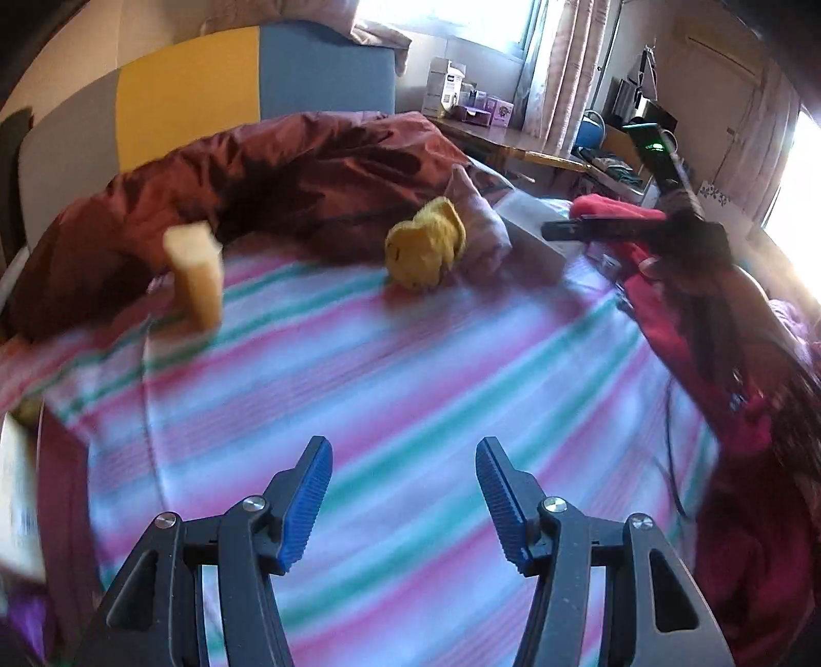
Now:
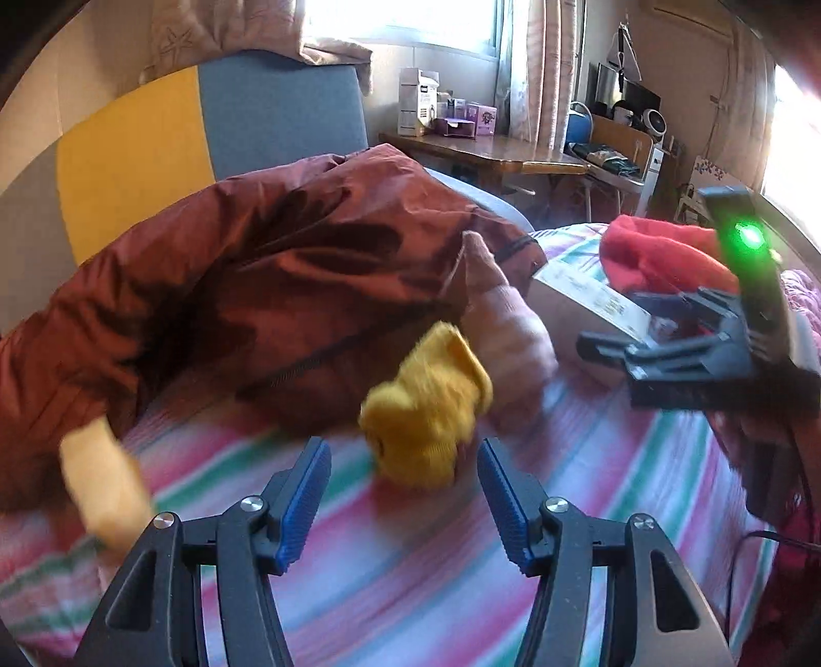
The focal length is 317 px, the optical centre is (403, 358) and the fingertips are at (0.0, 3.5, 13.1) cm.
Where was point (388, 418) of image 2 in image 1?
[405, 234]
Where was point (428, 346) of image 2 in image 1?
[432, 204]
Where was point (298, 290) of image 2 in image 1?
[354, 180]
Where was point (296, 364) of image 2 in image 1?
[346, 219]
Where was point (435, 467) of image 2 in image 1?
[429, 268]
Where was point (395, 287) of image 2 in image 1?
[412, 195]
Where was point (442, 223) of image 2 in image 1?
[446, 164]
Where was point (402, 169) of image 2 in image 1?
[426, 128]
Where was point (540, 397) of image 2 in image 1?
[494, 256]
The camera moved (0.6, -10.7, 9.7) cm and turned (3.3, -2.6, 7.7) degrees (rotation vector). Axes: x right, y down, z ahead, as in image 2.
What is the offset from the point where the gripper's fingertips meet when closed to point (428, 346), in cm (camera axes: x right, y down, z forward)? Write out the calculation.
In image 1: (432, 204)
Lens distortion: too large to triangulate
Depth by eye ≈ 14.2 cm
Right of the camera = (x − centre x) × depth ÷ focal length = (428 − 403) × 14.2 ÷ 317 = 1.1 cm
Down from the camera = (y − centre y) × depth ÷ focal length = (346 − 358) × 14.2 ÷ 317 = -0.5 cm
Offset = (right, down, depth) − fingertips = (1.1, -0.5, 14.2) − (0.0, 3.5, 13.1) = (1.1, -4.0, 1.1) cm
Is that point where the fingertips would close? no
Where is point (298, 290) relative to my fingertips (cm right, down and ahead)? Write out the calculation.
In image 1: (354, 180)
Lens distortion: too large to triangulate
Depth by eye ≈ 17.7 cm
Right of the camera ≈ -6.2 cm
Down from the camera ≈ -4.0 cm
Offset = (right, down, depth) − fingertips = (-6.2, -4.0, 17.7) − (0.0, 3.5, 13.1) = (-6.2, -7.5, 4.6) cm
Is that point where the fingertips would close? no
